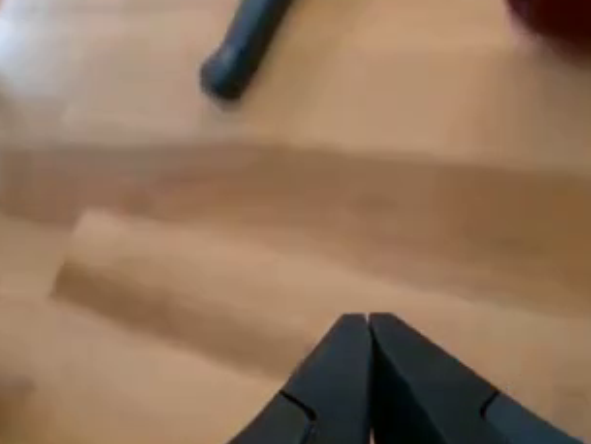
Estimate the distance between the camera and pixel column 402, row 18. Use cm.
approximately 24.4 centimeters
Estimate the distance between the camera and pixel column 45, row 119. Use cm.
approximately 34.0 centimeters
Estimate the distance between the camera and pixel column 572, row 291. Use cm.
approximately 17.8 centimeters
Estimate the distance between the camera and pixel column 204, row 123. Use cm.
approximately 27.8 centimeters
Estimate the distance between the camera and pixel column 22, row 105. Use cm.
approximately 35.7 centimeters
Estimate the distance between the camera and pixel column 105, row 167. Use cm.
approximately 30.1 centimeters
Pixel column 369, row 194 is how far from the camera, in cm?
approximately 22.3 centimeters
